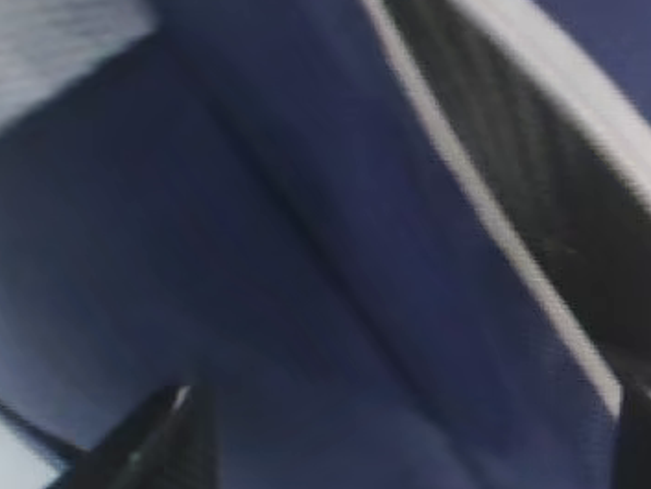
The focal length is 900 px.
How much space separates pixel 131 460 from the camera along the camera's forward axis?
9.7cm

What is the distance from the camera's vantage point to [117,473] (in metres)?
0.094

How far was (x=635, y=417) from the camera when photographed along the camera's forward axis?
0.351ft

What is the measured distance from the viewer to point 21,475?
0.273m

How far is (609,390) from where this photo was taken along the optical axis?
0.123m

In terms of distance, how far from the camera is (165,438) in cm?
10.2
